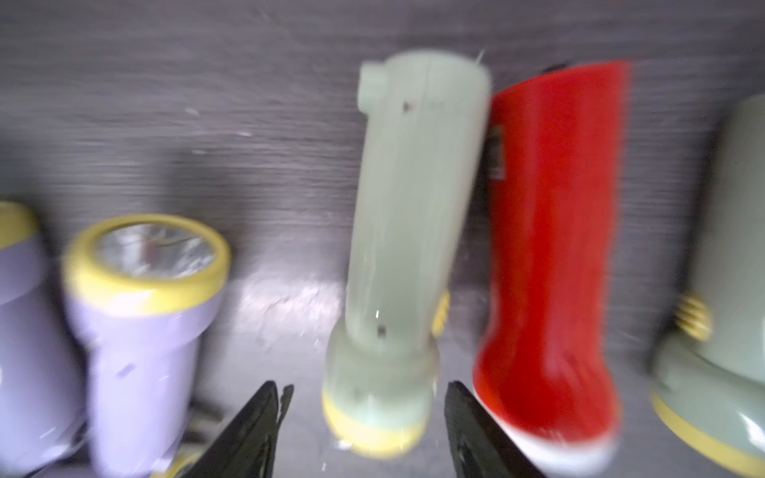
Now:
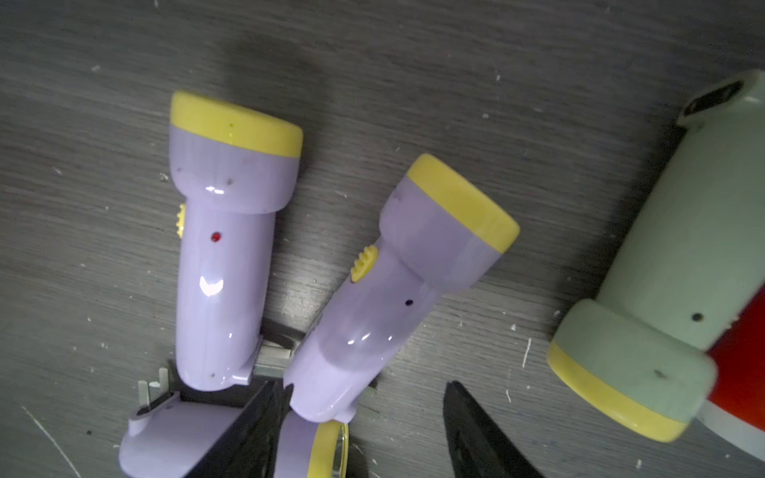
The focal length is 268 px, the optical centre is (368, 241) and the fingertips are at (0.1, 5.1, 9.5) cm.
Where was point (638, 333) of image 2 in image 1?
[345, 353]
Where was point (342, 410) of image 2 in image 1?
[158, 460]
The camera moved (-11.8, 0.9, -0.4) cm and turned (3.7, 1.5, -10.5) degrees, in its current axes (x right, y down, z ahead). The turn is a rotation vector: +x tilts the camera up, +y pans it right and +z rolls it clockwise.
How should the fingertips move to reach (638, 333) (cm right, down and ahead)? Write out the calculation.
Match in image 1: (345, 353)
Lens distortion: small
Without the rotation = (345, 353) rotated by (-3.7, -1.5, 10.5) degrees = (315, 367)
Disparity in x = 315 - 638 = -323 px
Pixels from centre = 315 - 368 = -53 px
Depth = (focal length * move right - pixels from centre * move ahead) / disparity = (268 * (-11.8) - (-53) * (-0.4)) / (-323) = (-3162.4 - 21.2) / (-323) = -3183.6 / (-323) = 9.9 cm
Right of the camera ≈ 10.1 cm
Down from the camera ≈ 3.2 cm
Offset = (right, down, depth) - fingertips = (10.1, 3.2, 9.9) - (0.1, 5.1, 9.5) = (10.0, -1.9, 0.4) cm
Is that point where the fingertips would close? no
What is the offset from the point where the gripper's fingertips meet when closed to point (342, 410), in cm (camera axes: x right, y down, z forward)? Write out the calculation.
Match in image 1: (158, 460)
Lens distortion: small
Without the rotation = (158, 460) rotated by (-3.7, -1.5, 10.5) degrees = (93, 449)
Disparity in x = 93 - 342 = -249 px
Pixels from centre = 93 - 368 = -275 px
Depth = (focal length * move right - pixels from centre * move ahead) / disparity = (268 * (-11.8) - (-275) * (-0.4)) / (-249) = (-3162.4 - 110) / (-249) = -3272.4 / (-249) = 13.1 cm
Right of the camera ≈ -1.3 cm
Down from the camera ≈ 7.7 cm
Offset = (right, down, depth) - fingertips = (-1.3, 7.7, 13.1) - (0.1, 5.1, 9.5) = (-1.4, 2.6, 3.6) cm
Is that point where the fingertips would close? no
